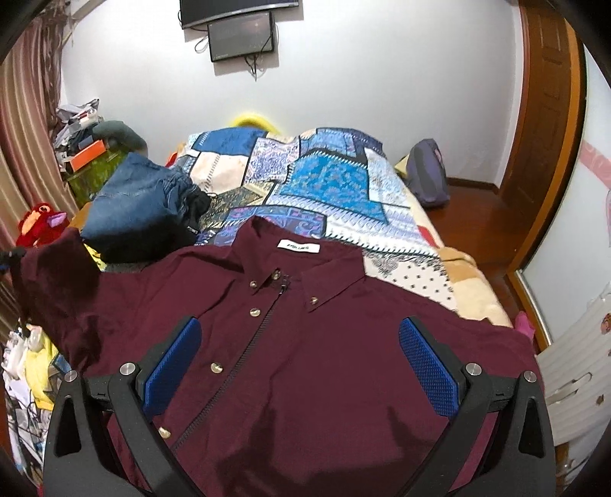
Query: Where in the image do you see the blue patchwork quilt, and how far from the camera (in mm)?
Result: (325, 179), 603mm
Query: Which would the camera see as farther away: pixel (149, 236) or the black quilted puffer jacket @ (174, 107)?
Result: Not in the image
